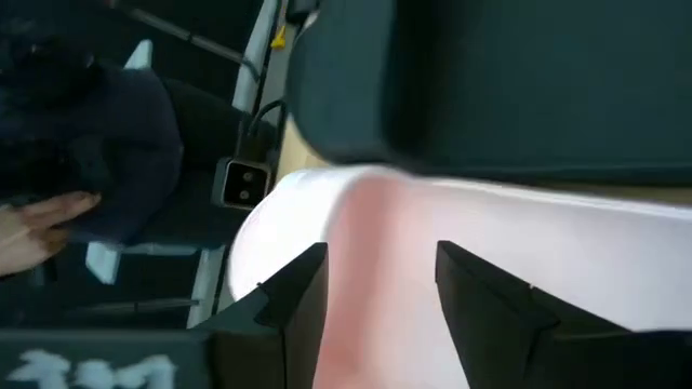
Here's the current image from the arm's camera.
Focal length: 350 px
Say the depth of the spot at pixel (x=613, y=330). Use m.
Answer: approx. 0.057 m
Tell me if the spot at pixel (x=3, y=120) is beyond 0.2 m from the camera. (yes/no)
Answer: yes
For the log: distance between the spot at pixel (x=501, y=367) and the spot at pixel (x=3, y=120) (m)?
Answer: approx. 0.656 m
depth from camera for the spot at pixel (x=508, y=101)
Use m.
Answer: approx. 0.117 m
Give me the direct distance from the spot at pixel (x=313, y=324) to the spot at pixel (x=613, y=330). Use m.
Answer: approx. 0.057 m
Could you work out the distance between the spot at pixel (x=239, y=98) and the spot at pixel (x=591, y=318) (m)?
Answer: approx. 2.412 m
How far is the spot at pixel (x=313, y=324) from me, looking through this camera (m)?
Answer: approx. 0.079 m
